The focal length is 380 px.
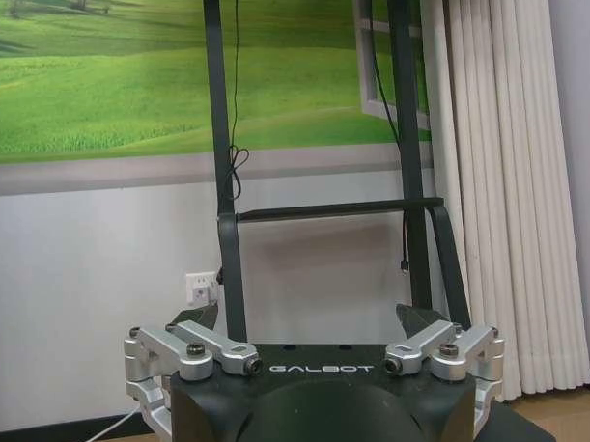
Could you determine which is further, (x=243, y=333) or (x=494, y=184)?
(x=494, y=184)

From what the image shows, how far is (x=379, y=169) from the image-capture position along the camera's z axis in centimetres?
114.4

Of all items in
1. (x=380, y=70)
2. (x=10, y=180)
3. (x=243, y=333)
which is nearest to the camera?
(x=243, y=333)

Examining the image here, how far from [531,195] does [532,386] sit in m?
0.531

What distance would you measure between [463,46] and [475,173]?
0.353m

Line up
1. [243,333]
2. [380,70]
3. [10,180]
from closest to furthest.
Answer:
[243,333]
[10,180]
[380,70]

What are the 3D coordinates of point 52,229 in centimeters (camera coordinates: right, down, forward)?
(-65.3, 2.2, 100.2)

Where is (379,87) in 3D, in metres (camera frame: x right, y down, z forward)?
(0.254, -0.405, 1.146)

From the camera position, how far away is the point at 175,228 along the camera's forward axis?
105.1 cm

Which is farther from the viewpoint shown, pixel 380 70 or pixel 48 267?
pixel 380 70

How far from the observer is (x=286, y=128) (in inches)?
43.40

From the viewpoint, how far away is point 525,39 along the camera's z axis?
1.070m

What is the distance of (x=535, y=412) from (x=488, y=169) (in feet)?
2.184

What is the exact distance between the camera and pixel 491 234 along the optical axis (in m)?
1.035

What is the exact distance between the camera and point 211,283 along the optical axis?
105.3cm

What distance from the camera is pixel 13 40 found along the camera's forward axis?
995 mm

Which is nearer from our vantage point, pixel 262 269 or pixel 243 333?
pixel 243 333

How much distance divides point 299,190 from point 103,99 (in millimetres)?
597

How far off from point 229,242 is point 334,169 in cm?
44.6

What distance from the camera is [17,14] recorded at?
998mm

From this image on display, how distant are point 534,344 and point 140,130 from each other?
4.086 feet

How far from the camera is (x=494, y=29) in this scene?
106.3 cm

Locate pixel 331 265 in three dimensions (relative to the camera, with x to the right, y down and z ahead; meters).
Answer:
(0.108, 0.133, 1.118)
